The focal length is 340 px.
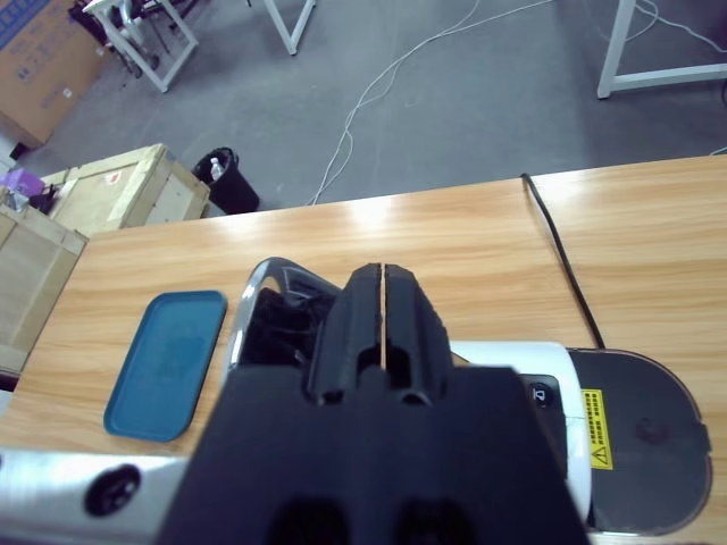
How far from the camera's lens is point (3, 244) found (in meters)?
0.799

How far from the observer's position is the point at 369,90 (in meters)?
1.987

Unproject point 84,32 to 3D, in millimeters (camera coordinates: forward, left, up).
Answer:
(3686, 3312, 2940)

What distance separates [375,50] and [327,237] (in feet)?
7.094

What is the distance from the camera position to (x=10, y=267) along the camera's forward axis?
31.93 inches

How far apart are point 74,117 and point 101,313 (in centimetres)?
417.2

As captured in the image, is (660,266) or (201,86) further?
(201,86)

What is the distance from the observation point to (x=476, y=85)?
1.738 m

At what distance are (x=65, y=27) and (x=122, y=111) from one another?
174.6 cm

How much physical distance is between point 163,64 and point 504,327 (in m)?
4.096

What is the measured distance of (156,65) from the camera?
3182 millimetres

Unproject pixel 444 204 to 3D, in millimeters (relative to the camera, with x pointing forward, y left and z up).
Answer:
(519, -110, 129)

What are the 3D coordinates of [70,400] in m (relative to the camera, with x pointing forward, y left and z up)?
(0.569, 0.520, -0.192)

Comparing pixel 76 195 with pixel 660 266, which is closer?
pixel 660 266

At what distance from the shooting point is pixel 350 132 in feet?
6.114

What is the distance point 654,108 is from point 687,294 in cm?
149.0

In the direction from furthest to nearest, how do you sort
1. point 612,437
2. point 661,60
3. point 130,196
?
1. point 661,60
2. point 130,196
3. point 612,437

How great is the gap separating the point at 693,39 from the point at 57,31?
5.511m

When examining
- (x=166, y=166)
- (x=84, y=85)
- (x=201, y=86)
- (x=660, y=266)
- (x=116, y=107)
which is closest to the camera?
(x=660, y=266)

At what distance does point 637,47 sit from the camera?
1529mm

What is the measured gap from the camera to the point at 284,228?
0.599 m

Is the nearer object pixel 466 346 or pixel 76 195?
pixel 466 346

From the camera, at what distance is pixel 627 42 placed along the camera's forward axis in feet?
5.111
